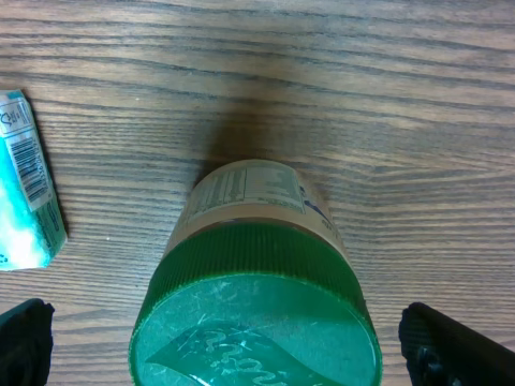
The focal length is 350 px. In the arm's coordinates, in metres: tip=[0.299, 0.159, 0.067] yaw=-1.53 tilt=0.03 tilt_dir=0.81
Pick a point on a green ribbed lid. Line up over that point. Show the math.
Green ribbed lid: at (253, 317)
Spot straight below the gripper: (234, 319)
Gap right in the image ≈ 0.004 m
Gap up in the image ≈ 0.012 m
Image right, in the arm's axes = (cos(yaw), sin(yaw)) = (cos(-1.53), sin(-1.53)) = (0.041, -0.999)
Image up, in the arm's axes = (-sin(yaw), cos(yaw)) = (0.999, 0.041)
Move = gap right × image right + gap up × image up = 0.004 × (0.041, -0.999) + 0.012 × (0.999, 0.041) = (0.012, -0.004) m
New position = tip + move = (0.299, 0.159) + (0.012, -0.004) = (0.311, 0.155) m
Distance to move = √(0.012² + (-0.004)²) = 0.013 m
Lined up to begin with (within 0.02 m)? 0.013 < 0.02, so yes
